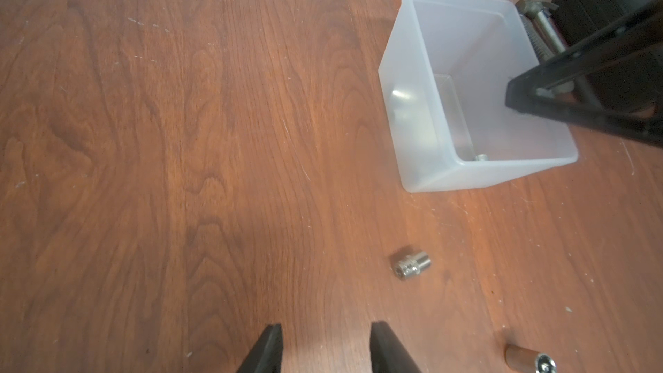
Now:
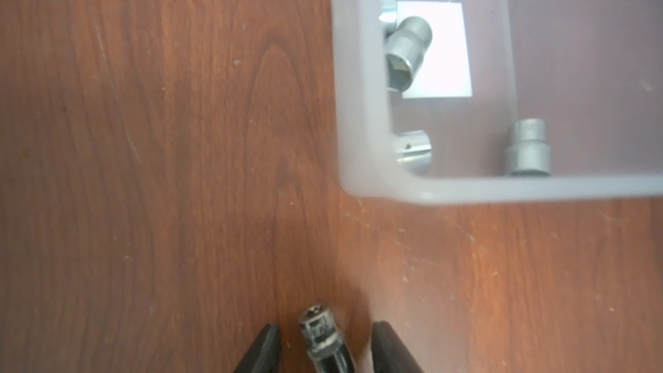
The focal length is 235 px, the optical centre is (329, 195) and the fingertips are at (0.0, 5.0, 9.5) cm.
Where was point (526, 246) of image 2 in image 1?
[491, 215]
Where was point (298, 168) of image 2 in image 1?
[382, 181]
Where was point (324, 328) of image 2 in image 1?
[412, 263]
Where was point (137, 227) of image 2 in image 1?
[312, 211]
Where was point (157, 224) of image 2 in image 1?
[321, 210]
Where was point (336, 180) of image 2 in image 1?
[401, 186]
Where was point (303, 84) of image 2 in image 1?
[377, 142]
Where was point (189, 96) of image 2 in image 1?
[328, 149]
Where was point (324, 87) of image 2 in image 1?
[387, 144]
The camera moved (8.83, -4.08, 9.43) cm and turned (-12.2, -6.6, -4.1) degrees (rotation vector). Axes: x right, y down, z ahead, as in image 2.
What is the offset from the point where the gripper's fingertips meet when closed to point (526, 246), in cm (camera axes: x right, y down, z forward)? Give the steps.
Same point in image 1: (491, 215)
Lens distortion: small
With the camera's turn undone = (491, 215) rotated by (12.2, 6.6, 4.1) degrees = (534, 178)
Disparity in y = 178 - 246 = -68 px
Pixels from centre = 178 - 195 = -17 px
Depth = (focal length × move down - pixels from centre × move ahead) / disparity = (235 × (-4.08) - (-17) × 9.43) / (-68) = (-958.8 - (-160.31)) / (-68) = -798.49 / (-68) = 11.7 cm
Right of the camera ≈ 9.9 cm
Down from the camera ≈ 2.4 cm
Offset = (right, down, depth) - fingertips = (9.9, 2.4, 11.7) - (0.0, 5.0, 9.5) = (9.9, -2.6, 2.2) cm
Between the fingers? no
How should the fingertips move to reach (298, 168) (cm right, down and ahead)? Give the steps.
Same point in image 1: (382, 181)
Lens distortion: small
With the camera's turn undone = (382, 181) rotated by (12.2, 6.6, 4.1) degrees = (417, 133)
Disparity in x = 417 - 298 = 119 px
Pixels from centre = 417 - 329 = 88 px
Depth = (focal length × move right - pixels from centre × move ahead) / disparity = (235 × 8.83 - 88 × 9.43) / 119 = (2075.05 - 829.84) / 119 = 1245.21 / 119 = 10.5 cm
Right of the camera = (x - centre x) × depth / focal length = (298 - 329) × 10.5 / 235 = -1.4 cm
Down from the camera = (y - centre y) × depth / focal length = (168 - 195) × 10.5 / 235 = -1.2 cm
Offset = (right, down, depth) - fingertips = (-1.4, -1.2, 10.5) - (0.0, 5.0, 9.5) = (-1.4, -6.2, 1.0) cm
Between the fingers? no
